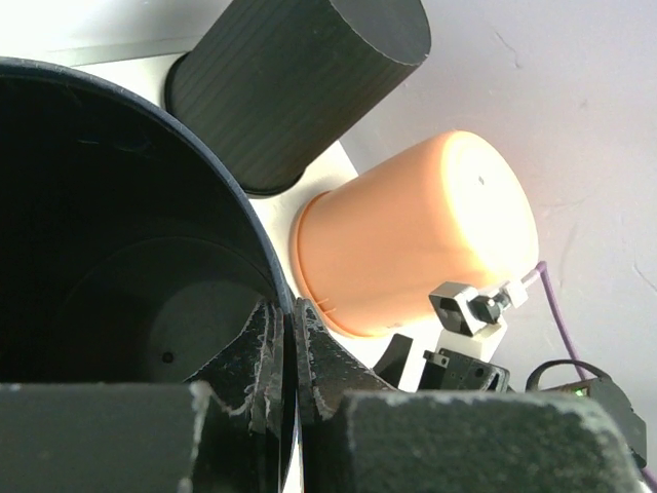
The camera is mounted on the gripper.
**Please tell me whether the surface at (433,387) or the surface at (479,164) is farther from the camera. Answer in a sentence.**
That would be the surface at (479,164).

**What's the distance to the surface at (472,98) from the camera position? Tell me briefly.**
67.7 cm, roughly.

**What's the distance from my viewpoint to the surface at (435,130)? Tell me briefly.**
Approximately 72.7 cm.

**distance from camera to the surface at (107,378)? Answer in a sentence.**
It's roughly 20.2 cm from the lens.

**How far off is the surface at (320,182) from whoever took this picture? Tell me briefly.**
Depth: 71.7 cm.

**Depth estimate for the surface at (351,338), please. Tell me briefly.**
About 64.9 cm.

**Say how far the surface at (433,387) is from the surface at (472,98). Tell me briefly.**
Just about 46.0 cm.

